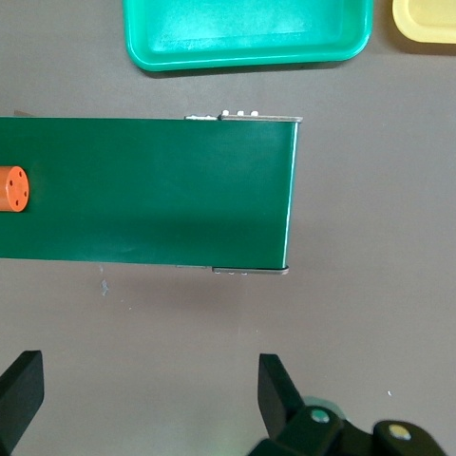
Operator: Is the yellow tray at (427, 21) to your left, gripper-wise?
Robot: No.
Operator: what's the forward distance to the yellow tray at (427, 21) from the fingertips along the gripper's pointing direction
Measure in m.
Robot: 0.248
